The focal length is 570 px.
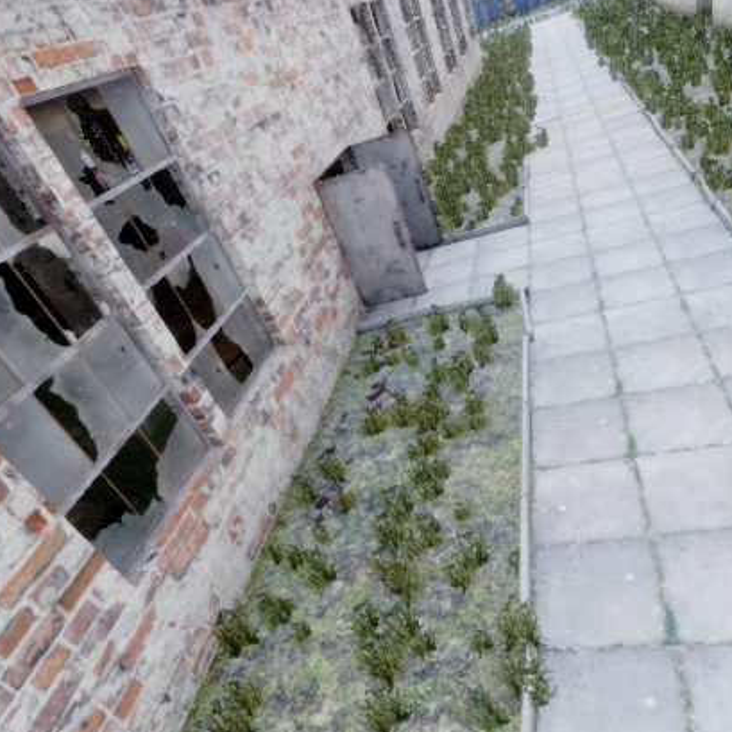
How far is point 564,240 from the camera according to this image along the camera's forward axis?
32.9 feet

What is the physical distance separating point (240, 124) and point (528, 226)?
5842 mm

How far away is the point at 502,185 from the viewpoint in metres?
13.2

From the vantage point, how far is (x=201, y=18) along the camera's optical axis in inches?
290

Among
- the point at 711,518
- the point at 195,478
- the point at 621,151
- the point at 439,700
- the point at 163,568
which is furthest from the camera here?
the point at 621,151

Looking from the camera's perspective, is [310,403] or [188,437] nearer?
[188,437]

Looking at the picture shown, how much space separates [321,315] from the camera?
8.67m

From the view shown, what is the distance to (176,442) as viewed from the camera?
642 centimetres

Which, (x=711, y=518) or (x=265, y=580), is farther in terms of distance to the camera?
(x=265, y=580)

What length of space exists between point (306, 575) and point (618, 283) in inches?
236

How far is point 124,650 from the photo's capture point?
14.2 feet

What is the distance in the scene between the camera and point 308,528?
6.12m

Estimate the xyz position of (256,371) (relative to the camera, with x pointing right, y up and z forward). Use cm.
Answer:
(-127, -10, 709)

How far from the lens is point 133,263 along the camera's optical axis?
20.2 m

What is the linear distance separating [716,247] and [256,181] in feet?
21.0

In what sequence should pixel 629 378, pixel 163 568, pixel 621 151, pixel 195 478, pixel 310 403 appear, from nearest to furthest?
1. pixel 163 568
2. pixel 195 478
3. pixel 629 378
4. pixel 310 403
5. pixel 621 151

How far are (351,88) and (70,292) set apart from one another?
6.71 meters

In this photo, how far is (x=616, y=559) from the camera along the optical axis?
4.35 meters

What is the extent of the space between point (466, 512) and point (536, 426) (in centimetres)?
143

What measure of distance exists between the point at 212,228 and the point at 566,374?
14.4 feet

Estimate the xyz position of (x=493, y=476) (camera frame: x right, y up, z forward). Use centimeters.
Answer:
(132, -116, 572)

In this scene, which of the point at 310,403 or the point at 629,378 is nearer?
the point at 629,378

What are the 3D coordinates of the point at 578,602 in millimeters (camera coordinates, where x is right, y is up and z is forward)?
(1675, -1861, 4166)
